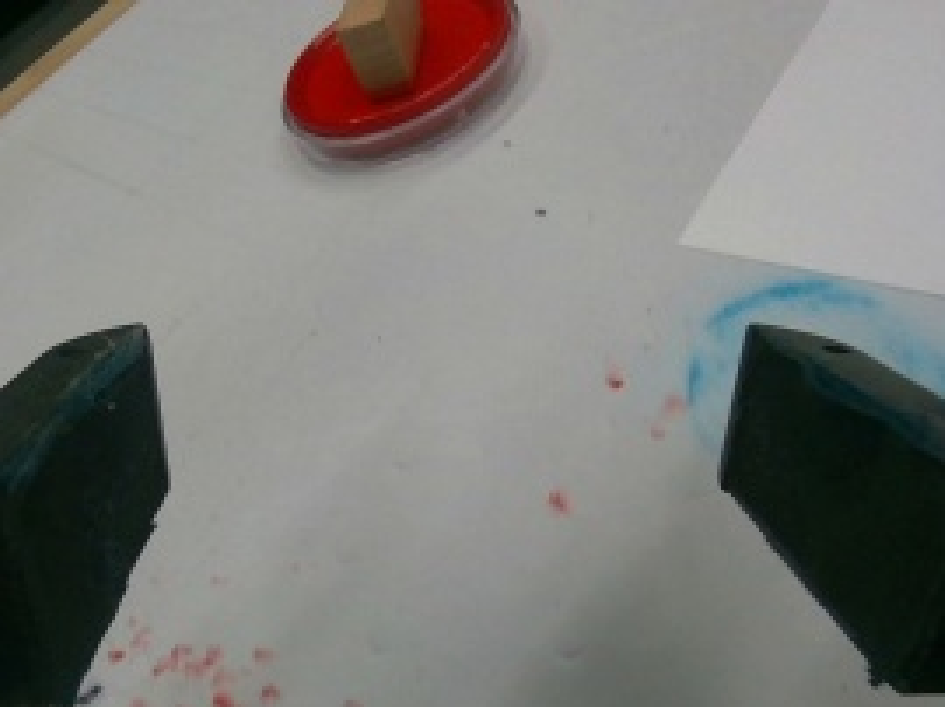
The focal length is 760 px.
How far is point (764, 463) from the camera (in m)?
0.099
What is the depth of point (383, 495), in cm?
16.3
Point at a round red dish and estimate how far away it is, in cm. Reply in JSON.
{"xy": [453, 54], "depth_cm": 22.3}
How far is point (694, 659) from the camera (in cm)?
12.2
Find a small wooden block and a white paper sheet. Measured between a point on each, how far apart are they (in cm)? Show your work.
Small wooden block: pixel (386, 43), depth: about 21.1 cm
White paper sheet: pixel (932, 173), depth: about 15.7 cm
Difference across the image: about 12.7 cm
Depth difference = 21.1 - 15.7 = 5.4 cm
Distance = sqrt(difference across the image^2 + depth difference^2) = sqrt(12.7^2 + 5.4^2) = 13.8 cm
